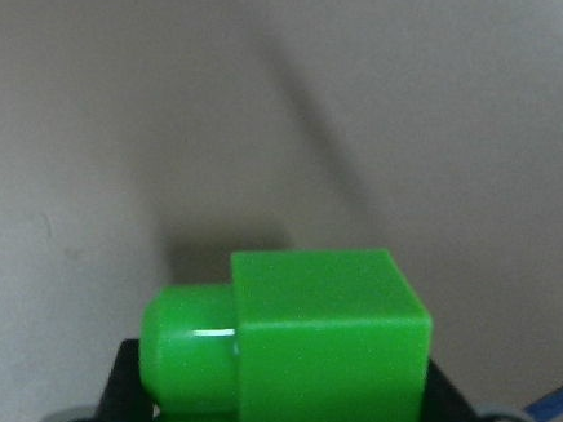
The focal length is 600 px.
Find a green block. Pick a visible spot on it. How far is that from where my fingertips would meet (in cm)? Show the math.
Where the fingertips would meet: at (268, 368), depth ≈ 16.0 cm
Green block: at (309, 349), depth ≈ 11.1 cm
Forward = object depth − fingertip depth = 11.1 − 16.0 = -4.9 cm
Right of the fingertips ≈ 0.4 cm
Down from the fingertips ≈ -2.1 cm
Total distance = √(forward² + right² + down²) = √((-4.9)² + 0.4² + (-2.1)²) = 5.3 cm
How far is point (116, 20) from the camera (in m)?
0.147
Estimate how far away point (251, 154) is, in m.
0.160
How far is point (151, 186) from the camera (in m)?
0.160
